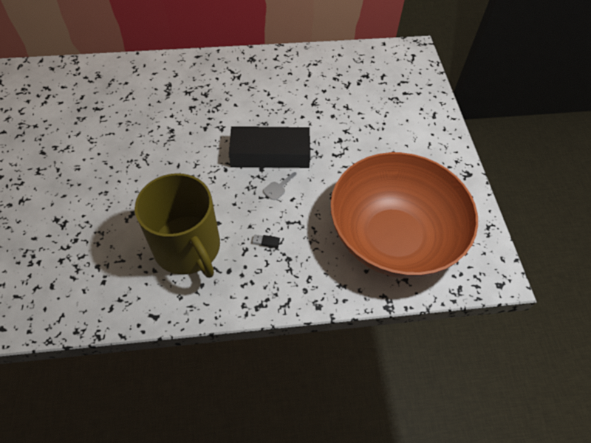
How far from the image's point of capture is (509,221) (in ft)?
5.36

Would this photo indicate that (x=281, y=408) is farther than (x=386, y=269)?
Yes

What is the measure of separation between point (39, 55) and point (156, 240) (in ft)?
2.43

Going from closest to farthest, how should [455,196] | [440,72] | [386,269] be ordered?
[386,269] → [455,196] → [440,72]

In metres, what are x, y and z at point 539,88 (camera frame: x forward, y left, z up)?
(1.771, -0.861, 0.470)

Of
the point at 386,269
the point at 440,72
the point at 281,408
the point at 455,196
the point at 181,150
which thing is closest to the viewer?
the point at 386,269

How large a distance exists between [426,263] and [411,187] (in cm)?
11.6

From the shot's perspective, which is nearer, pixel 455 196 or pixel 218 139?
pixel 455 196

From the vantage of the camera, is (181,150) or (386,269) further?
(181,150)

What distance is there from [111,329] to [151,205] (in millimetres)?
156

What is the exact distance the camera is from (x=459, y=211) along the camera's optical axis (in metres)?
0.66

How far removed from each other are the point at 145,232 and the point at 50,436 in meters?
0.96

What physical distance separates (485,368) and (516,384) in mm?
87

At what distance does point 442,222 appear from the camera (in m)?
0.67

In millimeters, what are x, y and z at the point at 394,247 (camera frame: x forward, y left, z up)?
(665, -132, -35)

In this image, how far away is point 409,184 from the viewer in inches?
27.49

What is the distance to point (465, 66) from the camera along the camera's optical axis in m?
1.68

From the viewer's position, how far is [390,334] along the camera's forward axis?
141.6 centimetres

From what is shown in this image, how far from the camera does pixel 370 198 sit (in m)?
0.70

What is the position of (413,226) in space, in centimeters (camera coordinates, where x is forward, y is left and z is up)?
(68.3, -16.0, -0.7)

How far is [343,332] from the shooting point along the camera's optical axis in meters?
1.42

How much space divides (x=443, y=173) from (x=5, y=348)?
0.58m

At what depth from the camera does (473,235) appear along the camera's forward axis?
610 mm
